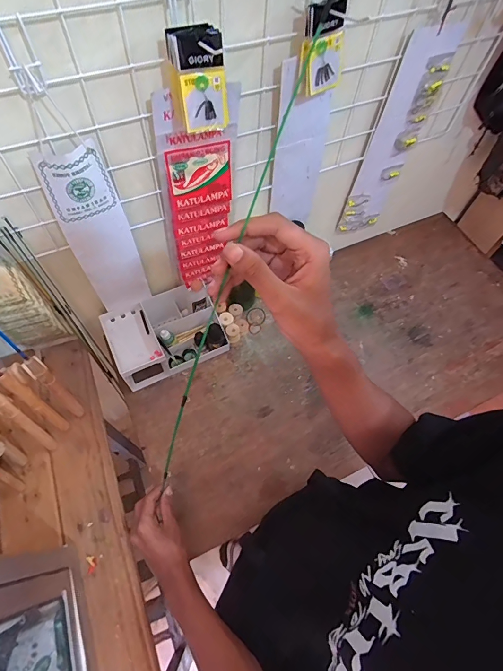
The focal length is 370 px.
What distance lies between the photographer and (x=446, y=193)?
97.1 cm

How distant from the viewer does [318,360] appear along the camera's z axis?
350mm

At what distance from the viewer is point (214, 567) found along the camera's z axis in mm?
1250

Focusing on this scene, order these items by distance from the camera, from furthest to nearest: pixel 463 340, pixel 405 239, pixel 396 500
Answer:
pixel 405 239, pixel 463 340, pixel 396 500

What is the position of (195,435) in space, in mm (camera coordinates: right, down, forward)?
(-112, 201, 748)

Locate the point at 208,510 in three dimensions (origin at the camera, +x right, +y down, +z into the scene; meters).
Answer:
(-0.080, 0.326, 0.690)

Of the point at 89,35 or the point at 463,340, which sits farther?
the point at 463,340

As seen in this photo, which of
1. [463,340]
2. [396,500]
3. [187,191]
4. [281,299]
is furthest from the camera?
[463,340]

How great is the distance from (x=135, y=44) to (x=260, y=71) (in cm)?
17.4

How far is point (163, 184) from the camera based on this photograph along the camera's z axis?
0.568 m

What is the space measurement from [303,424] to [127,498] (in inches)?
21.73

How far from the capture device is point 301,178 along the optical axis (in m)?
0.693

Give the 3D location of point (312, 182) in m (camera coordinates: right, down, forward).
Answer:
(0.117, -0.294, 0.721)

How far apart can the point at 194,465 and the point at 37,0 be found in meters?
0.683

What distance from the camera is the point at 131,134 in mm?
506

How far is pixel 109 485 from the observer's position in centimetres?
62.0

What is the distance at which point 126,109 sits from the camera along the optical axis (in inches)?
18.71

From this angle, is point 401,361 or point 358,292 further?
point 358,292

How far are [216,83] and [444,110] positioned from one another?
520 mm

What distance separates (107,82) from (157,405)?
551mm

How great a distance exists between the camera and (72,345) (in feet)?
2.433

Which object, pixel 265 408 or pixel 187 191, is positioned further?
pixel 265 408

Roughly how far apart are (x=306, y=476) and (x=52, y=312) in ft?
1.822
